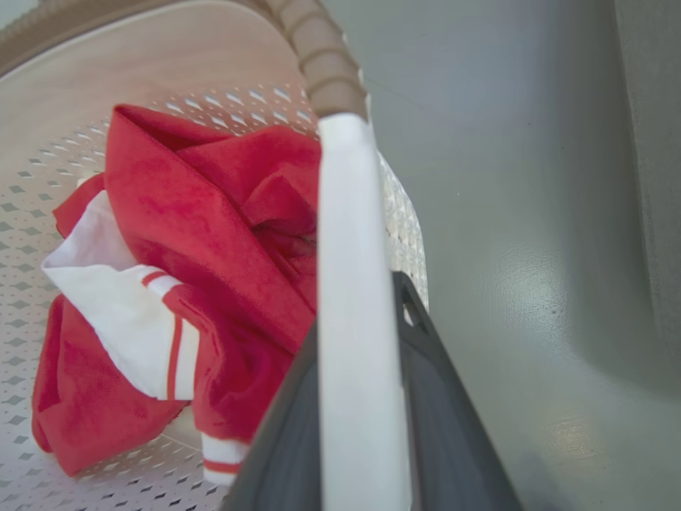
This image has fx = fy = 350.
- The spot at (5,332) vs the spot at (231,40), which is nearer the lens?
Options: the spot at (231,40) | the spot at (5,332)
- the spot at (231,40)
- Using depth, how far is the spot at (15,208) from the spot at (111,383)?
Options: 5 inches | 3 inches
- 5 inches
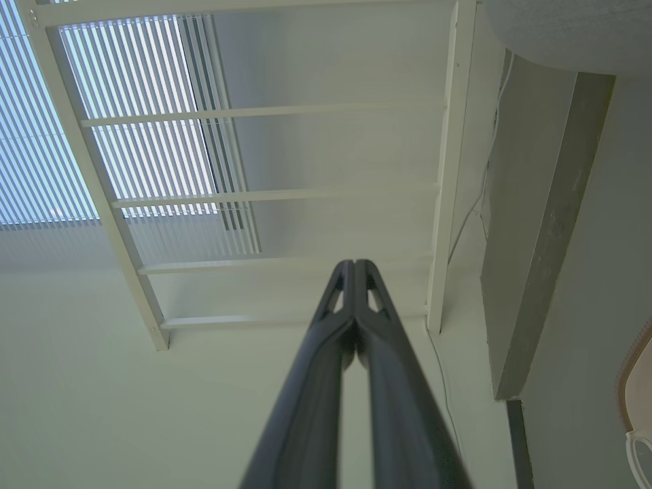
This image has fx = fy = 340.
- The spot at (640,235) vs the spot at (411,285), which is nearer the lens?
Options: the spot at (640,235) | the spot at (411,285)
- the spot at (640,235)
- Using depth, how far is the spot at (411,285) from the spot at (640,235)?
Options: 4 inches | 23 inches | 13 inches | 7 inches
- 23 inches
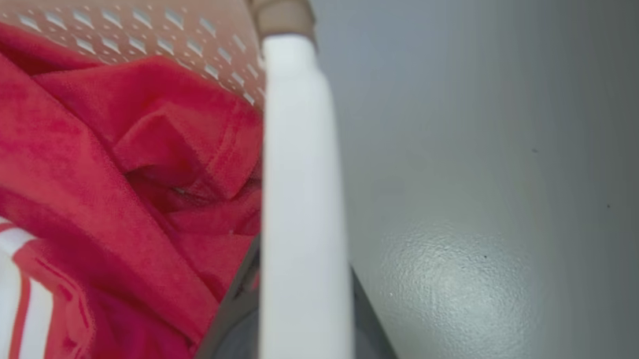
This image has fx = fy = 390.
- The spot at (11,246) vs the spot at (135,166), which is nearer the lens?
Options: the spot at (135,166) | the spot at (11,246)
- the spot at (11,246)
- Using depth, how far is the spot at (207,90) from the spot at (48,32)? Use inches. A rough figure will do.
- 3 inches.
